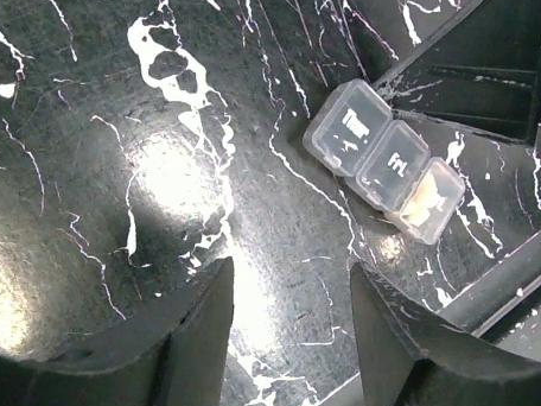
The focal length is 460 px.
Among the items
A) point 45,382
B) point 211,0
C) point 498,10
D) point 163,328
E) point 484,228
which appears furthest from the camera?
point 484,228

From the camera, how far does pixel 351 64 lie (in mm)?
232

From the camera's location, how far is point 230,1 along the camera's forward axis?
0.209 m

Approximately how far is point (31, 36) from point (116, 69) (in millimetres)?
32

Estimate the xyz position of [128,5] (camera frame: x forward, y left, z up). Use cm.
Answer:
(19.4, 5.8, 8.1)

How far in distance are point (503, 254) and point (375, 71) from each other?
0.458 ft

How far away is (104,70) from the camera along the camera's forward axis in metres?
0.193

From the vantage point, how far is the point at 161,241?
0.204 meters

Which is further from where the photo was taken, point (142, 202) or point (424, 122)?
point (424, 122)

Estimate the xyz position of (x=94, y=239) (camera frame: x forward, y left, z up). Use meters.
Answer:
(0.195, 0.072, -0.015)

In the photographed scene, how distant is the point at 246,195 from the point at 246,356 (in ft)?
0.253

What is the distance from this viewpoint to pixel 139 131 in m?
0.199

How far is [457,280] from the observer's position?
264mm

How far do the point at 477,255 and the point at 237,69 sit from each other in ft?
0.578

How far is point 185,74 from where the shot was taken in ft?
0.669

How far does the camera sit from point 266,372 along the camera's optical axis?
0.225 m

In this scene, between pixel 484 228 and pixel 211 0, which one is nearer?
pixel 211 0

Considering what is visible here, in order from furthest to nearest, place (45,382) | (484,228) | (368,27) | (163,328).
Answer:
1. (484,228)
2. (368,27)
3. (163,328)
4. (45,382)

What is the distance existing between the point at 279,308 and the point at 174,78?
0.382ft

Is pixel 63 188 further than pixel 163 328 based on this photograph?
Yes

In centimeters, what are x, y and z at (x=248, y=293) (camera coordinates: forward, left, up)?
(21.9, 1.0, -4.3)

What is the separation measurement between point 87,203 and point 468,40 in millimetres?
163

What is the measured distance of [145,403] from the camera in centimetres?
6.8
